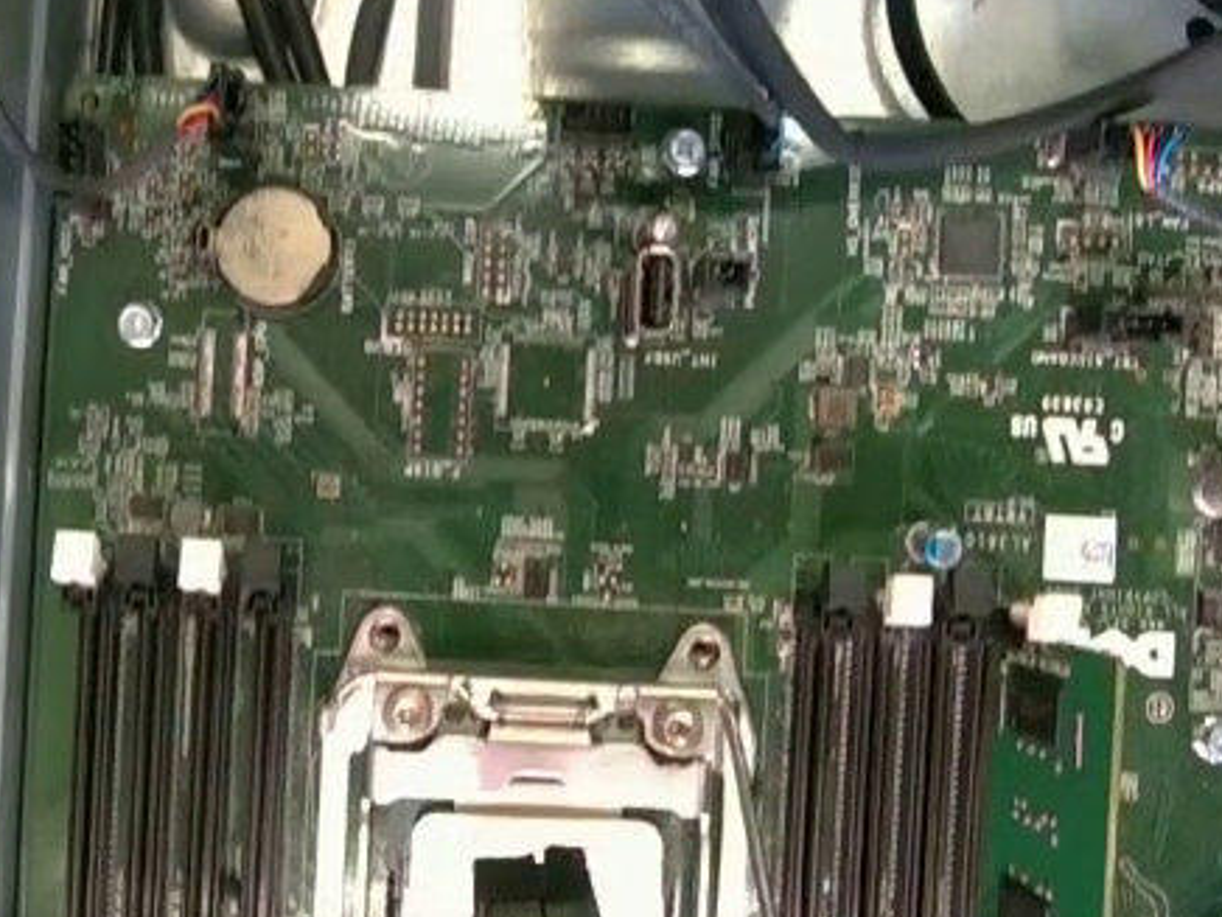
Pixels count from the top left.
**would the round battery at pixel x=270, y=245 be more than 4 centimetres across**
nope

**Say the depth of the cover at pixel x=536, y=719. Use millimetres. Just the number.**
190

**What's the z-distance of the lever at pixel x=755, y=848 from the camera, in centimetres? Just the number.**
19.3

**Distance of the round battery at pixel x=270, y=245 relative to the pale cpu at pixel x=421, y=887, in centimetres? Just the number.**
11.2

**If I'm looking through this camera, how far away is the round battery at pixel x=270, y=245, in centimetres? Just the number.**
19.0

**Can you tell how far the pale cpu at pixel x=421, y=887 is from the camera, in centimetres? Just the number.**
18.7

